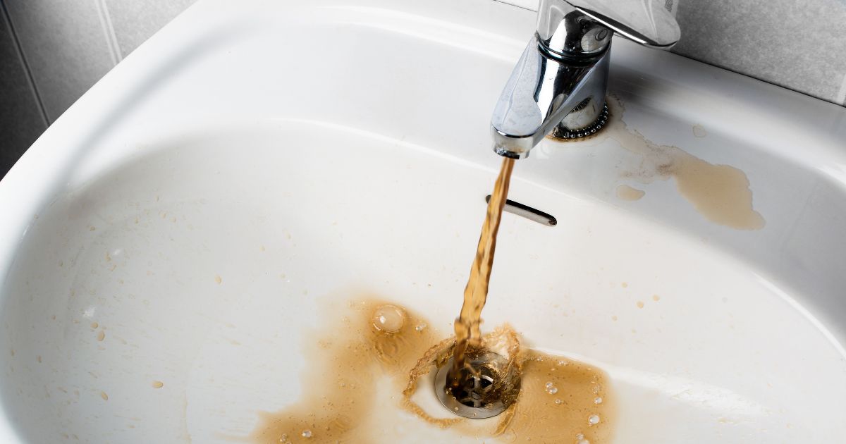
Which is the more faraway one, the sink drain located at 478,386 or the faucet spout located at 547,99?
the sink drain
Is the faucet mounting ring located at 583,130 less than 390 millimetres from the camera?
no
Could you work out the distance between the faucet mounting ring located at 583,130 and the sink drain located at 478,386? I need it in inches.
roughly 8.3 inches
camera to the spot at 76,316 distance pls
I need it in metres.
roughly 0.793 metres
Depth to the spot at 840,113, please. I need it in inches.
roughly 33.0 inches
